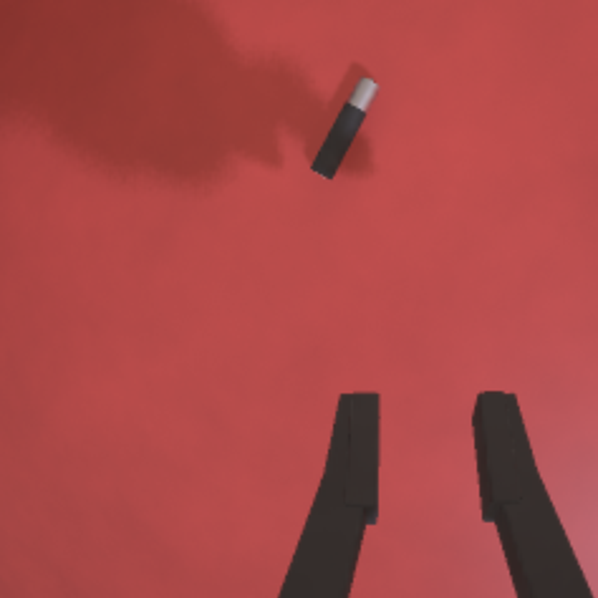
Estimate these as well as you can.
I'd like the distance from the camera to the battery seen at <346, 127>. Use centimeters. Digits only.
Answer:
18.9
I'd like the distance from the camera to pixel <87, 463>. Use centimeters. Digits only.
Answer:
26.5
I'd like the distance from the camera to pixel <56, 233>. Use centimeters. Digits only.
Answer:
25.1
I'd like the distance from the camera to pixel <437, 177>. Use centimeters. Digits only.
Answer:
19.1
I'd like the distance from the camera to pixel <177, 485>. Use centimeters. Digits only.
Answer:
24.7
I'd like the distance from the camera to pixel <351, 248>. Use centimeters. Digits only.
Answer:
20.5
